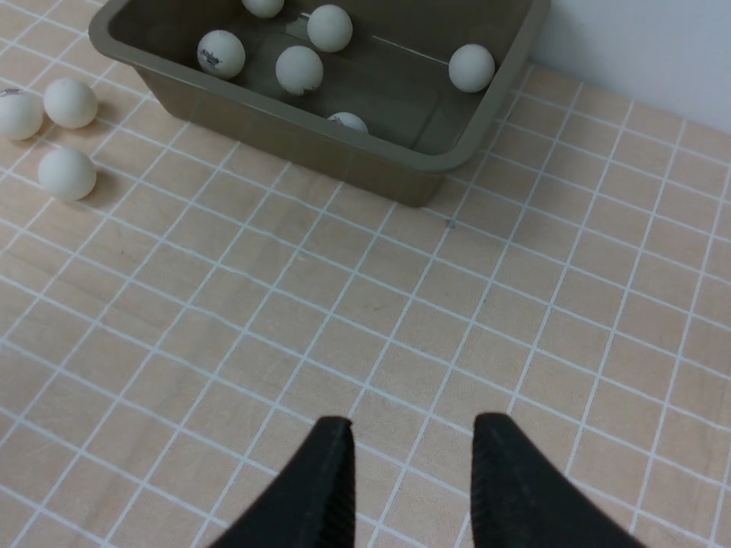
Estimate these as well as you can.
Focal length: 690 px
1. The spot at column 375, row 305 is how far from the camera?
Around 0.511 m
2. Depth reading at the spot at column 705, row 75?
Around 0.574 m
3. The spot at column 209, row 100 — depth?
Around 0.537 m
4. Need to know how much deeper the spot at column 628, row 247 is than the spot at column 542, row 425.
Around 0.076 m
